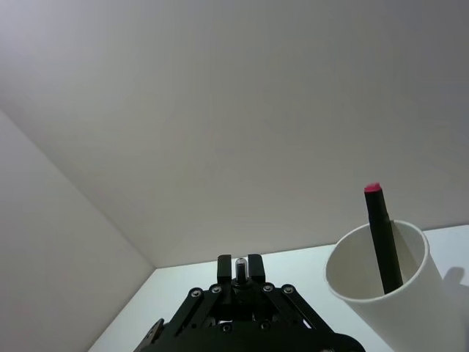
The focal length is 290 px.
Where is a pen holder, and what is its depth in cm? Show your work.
Position in the image: (414, 318)
Edges: (357, 312), (440, 276)
Span in the image = sqrt((440 - 357)^2 + (312 - 276)^2) = 90 px
Physical span: about 6.9 cm
Distance from the camera = focal length * physical span / span in the image = 290 * 6.9 / 90 = 22.2 cm
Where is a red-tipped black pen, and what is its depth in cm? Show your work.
Position in the image: (379, 223)
Edges: (373, 239), (393, 235)
Span in the image = sqrt((393 - 373)^2 + (239 - 235)^2) = 20 px
Physical span: about 1.7 cm
Distance from the camera = focal length * physical span / span in the image = 290 * 1.7 / 20 = 24.6 cm
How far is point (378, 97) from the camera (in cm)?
29.9
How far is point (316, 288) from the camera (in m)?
0.420
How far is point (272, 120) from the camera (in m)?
0.378
